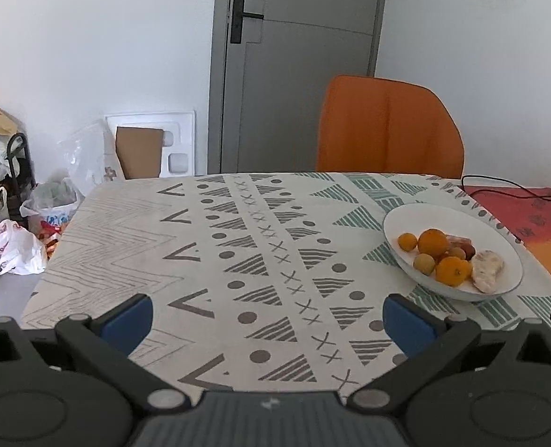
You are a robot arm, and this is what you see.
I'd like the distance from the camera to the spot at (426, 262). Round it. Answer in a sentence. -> The spot at (426, 262) appears at a camera distance of 0.4 m.
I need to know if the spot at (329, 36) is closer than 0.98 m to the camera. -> no
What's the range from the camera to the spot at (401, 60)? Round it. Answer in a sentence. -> In camera coordinates, the spot at (401, 60) has a depth of 1.5 m.
